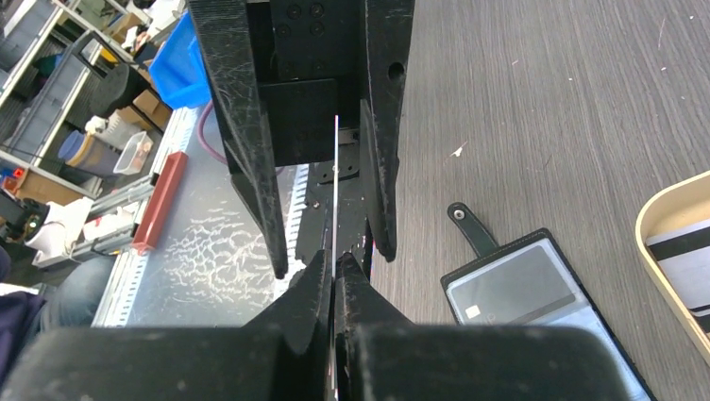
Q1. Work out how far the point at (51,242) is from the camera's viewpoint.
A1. 88.0 cm

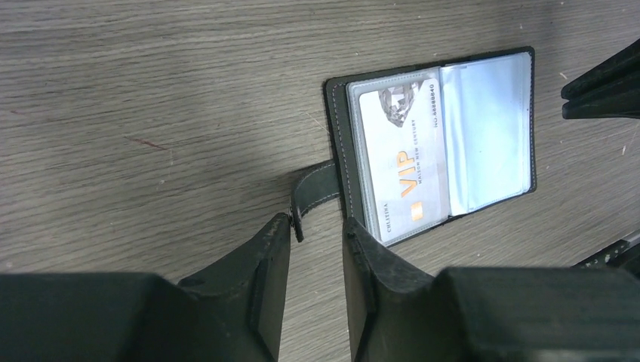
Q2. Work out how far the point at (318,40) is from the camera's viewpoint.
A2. 16.2 cm

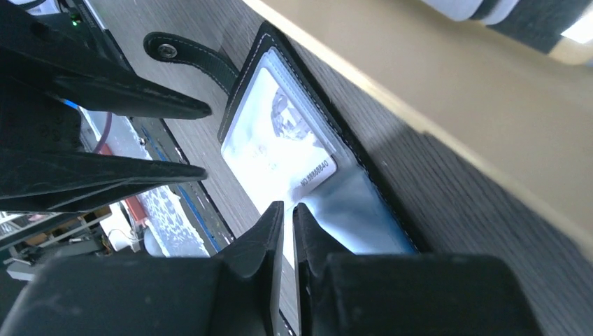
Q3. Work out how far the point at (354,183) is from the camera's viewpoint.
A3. 11.9 cm

